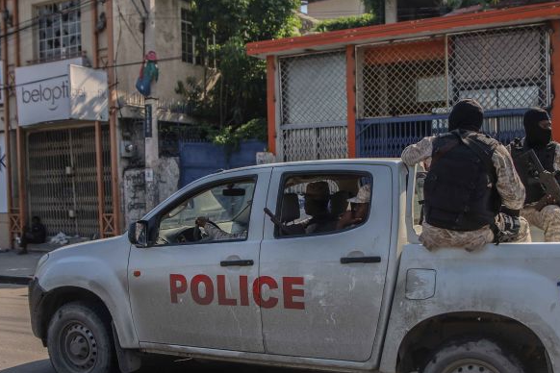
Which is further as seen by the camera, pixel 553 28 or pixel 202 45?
pixel 202 45

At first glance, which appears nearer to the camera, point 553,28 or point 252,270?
point 252,270

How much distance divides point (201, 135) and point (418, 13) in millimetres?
8349

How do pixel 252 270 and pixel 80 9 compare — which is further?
pixel 80 9

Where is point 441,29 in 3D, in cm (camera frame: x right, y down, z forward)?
(277, -269, 1148)

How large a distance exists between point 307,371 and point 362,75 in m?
8.17

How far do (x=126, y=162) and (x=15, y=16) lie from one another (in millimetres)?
5204

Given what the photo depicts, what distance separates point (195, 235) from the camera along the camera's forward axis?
16.0 ft

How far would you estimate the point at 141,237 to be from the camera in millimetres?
4820

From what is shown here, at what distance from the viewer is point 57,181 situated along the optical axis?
56.6 feet

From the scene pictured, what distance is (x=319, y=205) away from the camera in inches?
183

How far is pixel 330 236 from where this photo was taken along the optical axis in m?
4.18

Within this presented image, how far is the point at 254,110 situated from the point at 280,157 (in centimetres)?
377

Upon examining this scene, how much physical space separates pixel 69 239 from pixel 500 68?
11.0 metres

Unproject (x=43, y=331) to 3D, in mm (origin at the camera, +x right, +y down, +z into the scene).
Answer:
(-1927, 1183, 5348)

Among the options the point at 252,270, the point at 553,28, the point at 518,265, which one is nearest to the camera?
the point at 518,265

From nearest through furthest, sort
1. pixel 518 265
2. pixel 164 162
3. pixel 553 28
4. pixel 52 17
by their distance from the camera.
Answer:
pixel 518 265 → pixel 553 28 → pixel 164 162 → pixel 52 17

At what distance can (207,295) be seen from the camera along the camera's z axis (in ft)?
14.7

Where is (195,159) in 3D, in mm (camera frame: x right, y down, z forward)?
(-1867, -598, 14781)

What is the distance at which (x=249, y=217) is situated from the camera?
4529 mm

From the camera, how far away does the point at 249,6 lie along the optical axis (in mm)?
16474

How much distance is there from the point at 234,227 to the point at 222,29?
1271cm

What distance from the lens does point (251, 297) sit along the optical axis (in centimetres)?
430
